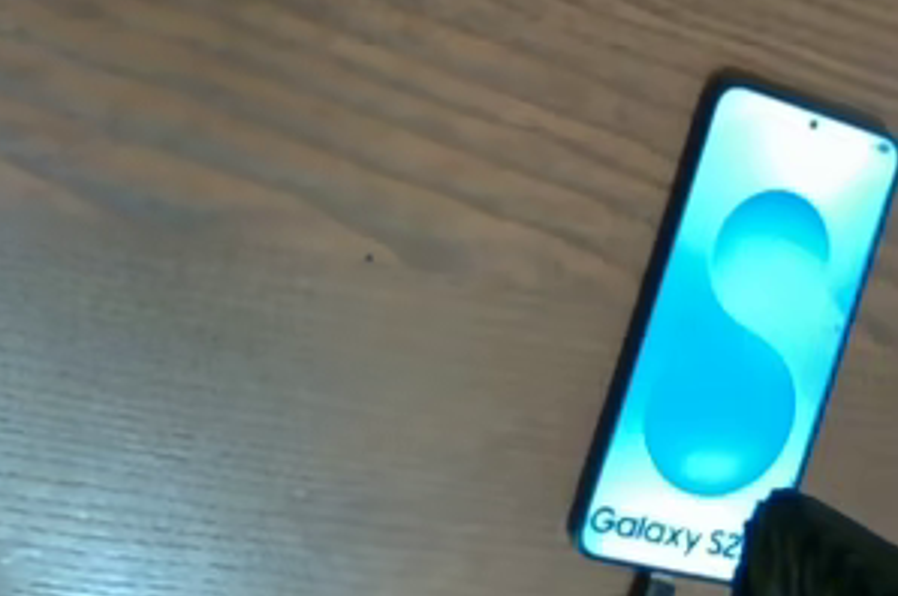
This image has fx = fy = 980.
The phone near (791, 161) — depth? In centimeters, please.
31.0
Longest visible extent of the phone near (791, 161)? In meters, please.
0.159
